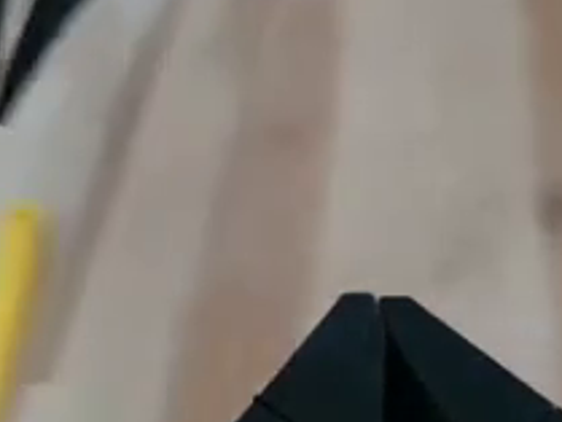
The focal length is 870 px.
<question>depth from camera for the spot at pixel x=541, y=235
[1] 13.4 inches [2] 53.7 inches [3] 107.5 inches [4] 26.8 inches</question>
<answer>[1]</answer>
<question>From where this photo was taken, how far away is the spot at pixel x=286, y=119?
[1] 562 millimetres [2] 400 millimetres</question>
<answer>[2]</answer>
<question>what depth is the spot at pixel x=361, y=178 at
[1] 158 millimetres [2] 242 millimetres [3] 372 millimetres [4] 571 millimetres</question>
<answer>[3]</answer>
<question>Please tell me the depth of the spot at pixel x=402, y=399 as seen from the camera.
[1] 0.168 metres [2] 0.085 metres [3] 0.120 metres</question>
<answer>[2]</answer>
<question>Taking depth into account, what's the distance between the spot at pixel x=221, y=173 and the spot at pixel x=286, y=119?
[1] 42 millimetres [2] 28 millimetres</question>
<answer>[1]</answer>
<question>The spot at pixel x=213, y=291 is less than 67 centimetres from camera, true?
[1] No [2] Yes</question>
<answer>[2]</answer>
